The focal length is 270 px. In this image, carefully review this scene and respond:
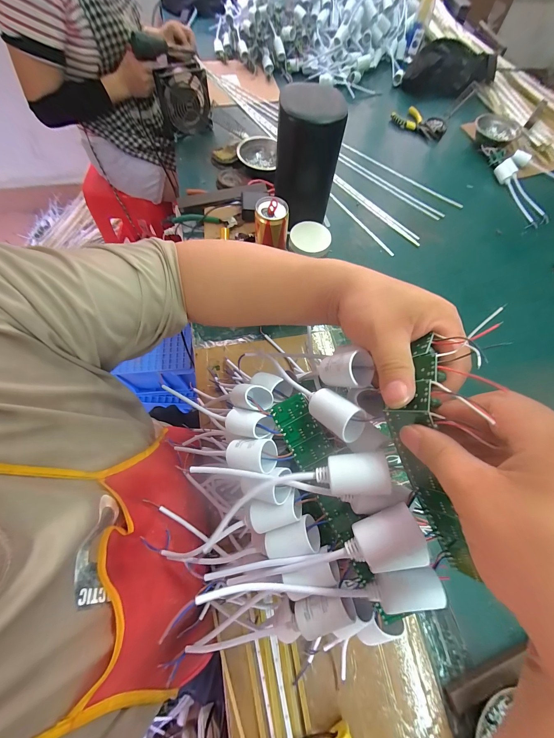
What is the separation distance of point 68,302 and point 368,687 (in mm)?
538

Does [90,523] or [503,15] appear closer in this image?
[90,523]

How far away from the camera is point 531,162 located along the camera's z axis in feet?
2.43

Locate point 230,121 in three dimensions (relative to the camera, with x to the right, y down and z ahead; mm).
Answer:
(-121, -656, 742)

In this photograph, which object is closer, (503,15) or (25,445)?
(25,445)

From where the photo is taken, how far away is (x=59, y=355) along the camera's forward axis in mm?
228

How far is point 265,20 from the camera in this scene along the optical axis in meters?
0.87

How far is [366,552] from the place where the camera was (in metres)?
0.18

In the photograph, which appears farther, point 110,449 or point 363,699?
point 363,699

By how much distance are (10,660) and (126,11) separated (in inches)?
52.60

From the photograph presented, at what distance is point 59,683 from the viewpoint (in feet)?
0.54

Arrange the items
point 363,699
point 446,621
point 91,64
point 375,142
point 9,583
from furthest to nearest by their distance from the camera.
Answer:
point 375,142, point 91,64, point 446,621, point 363,699, point 9,583

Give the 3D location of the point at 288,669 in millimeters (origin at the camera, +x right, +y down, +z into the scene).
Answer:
(15, 376, 322)

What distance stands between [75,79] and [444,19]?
1.19 metres

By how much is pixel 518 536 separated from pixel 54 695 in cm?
27.4

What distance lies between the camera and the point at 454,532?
187 millimetres

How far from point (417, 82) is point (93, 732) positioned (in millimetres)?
1535

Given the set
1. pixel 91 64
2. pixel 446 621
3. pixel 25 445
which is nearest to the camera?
pixel 25 445

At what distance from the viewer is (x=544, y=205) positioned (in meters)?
0.69

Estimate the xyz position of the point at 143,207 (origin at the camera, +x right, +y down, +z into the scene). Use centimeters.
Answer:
(-51.8, -62.6, 108.9)

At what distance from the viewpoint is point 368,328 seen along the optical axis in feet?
0.65

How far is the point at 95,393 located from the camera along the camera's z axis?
257 millimetres

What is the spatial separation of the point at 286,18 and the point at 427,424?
1.30 m
